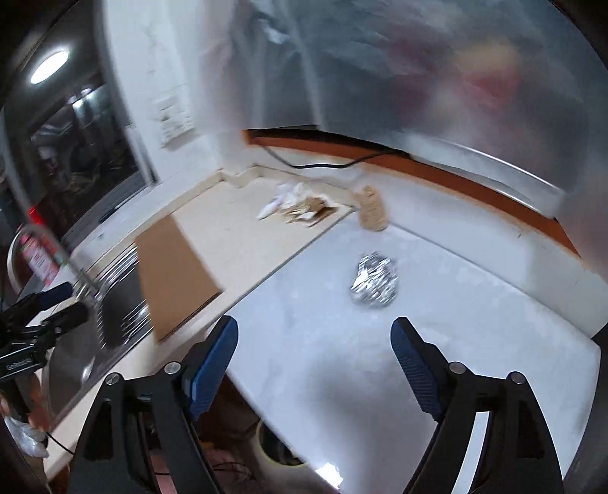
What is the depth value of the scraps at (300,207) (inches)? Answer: 18.9 inches
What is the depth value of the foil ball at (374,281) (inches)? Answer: 13.8 inches
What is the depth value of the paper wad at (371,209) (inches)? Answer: 15.7 inches
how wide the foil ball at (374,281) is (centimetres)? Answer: 6.8 centimetres
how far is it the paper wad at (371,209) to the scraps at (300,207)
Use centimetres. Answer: 15.3 centimetres
